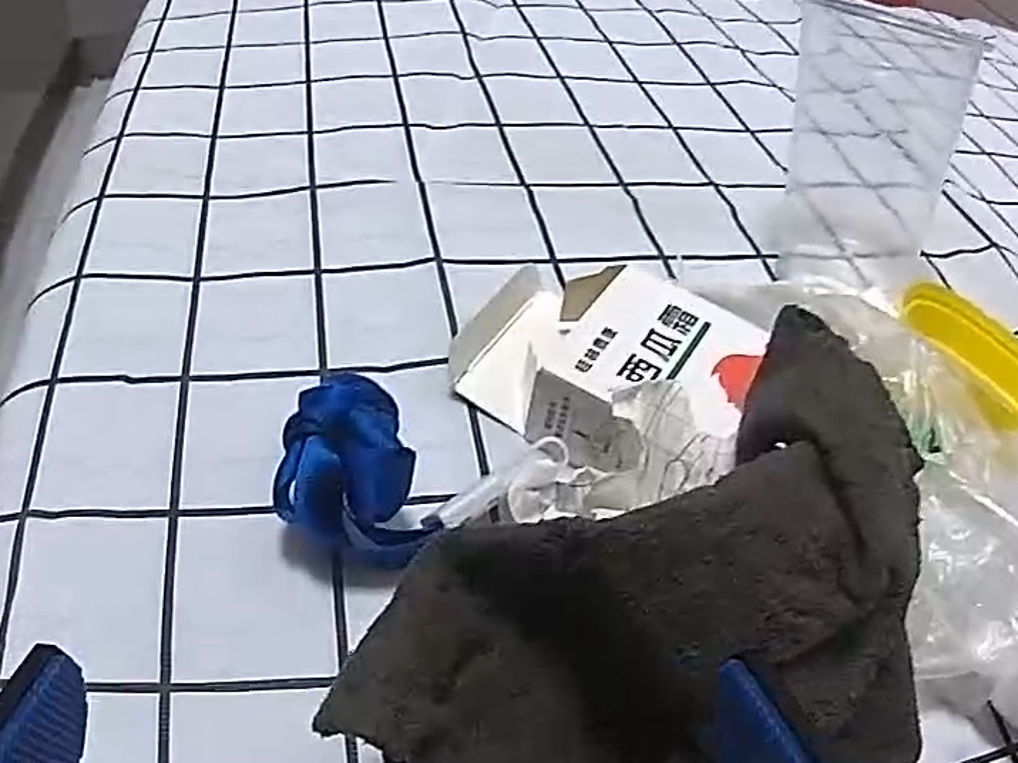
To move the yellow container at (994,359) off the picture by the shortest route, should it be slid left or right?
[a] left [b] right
b
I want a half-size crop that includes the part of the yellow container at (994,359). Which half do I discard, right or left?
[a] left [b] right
a
